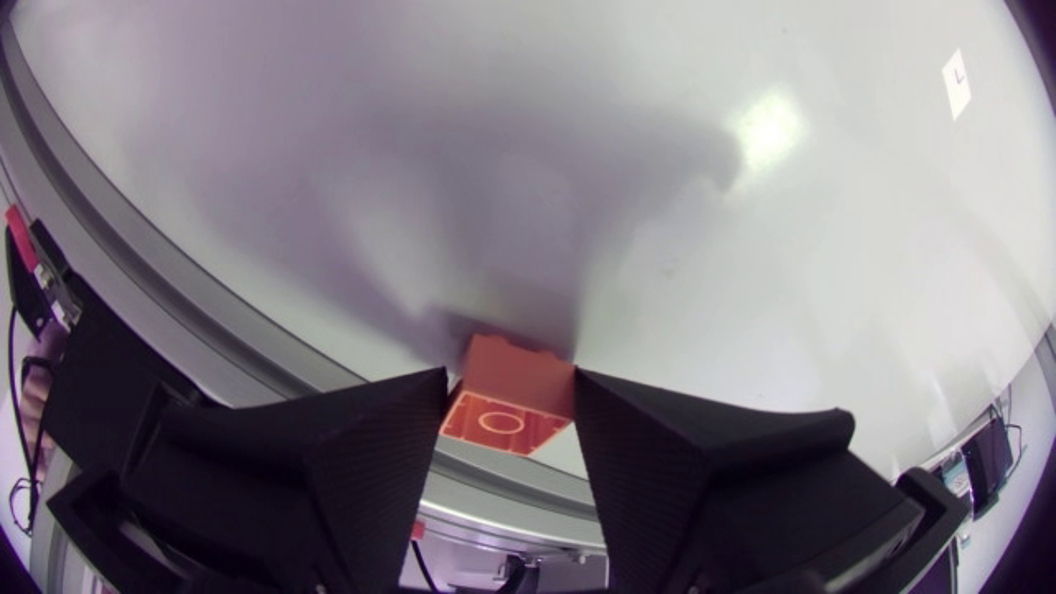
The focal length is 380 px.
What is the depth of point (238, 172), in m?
0.079
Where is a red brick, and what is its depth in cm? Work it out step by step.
Position in the image: (504, 401)
Endpoints: (461, 382), (572, 417)
Size in the image = √((572 - 461)² + (417 - 382)²) = 116 px
Real size ≈ 3.7 cm
Distance = focal length · real size / size in the image = 380 · 3.7 / 116 = 12.1 cm
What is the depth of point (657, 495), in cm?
6.1
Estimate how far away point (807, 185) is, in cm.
6.5
